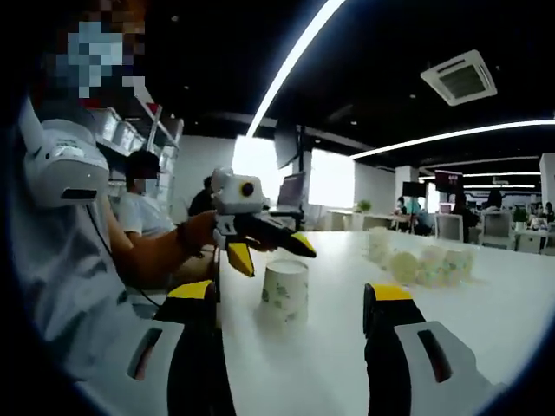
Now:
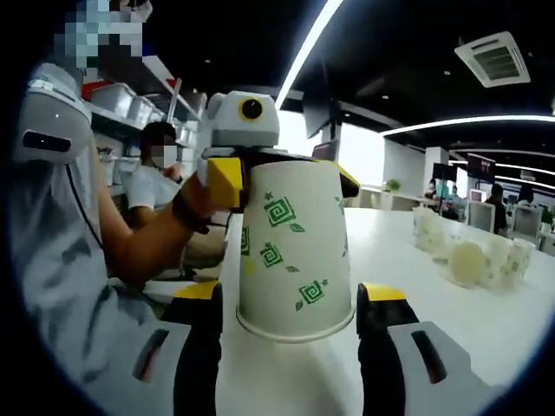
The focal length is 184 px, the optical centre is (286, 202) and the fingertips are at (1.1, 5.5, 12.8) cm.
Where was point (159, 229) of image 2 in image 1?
[159, 252]
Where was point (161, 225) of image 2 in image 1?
[161, 249]
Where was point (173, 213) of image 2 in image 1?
[175, 239]
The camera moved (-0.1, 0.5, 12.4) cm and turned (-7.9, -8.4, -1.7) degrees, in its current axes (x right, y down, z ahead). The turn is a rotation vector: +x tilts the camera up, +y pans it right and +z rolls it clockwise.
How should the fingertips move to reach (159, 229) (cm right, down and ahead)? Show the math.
Match in image 1: (159, 252)
Lens distortion: too large to triangulate
Depth by eye ≈ 25.8 cm
Right of the camera ≈ -21.6 cm
Down from the camera ≈ 4.7 cm
From the fingertips = (right, down, depth) - fingertips = (-21.6, 4.7, 25.8) - (1.1, 5.5, 12.8) = (-22.7, -0.8, 13.0) cm
Between the fingers? no
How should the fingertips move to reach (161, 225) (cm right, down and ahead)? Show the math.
Match in image 1: (161, 249)
Lens distortion: too large to triangulate
Depth by eye ≈ 26.1 cm
Right of the camera ≈ -21.4 cm
Down from the camera ≈ 4.1 cm
From the fingertips = (right, down, depth) - fingertips = (-21.4, 4.1, 26.1) - (1.1, 5.5, 12.8) = (-22.5, -1.4, 13.3) cm
Between the fingers? no
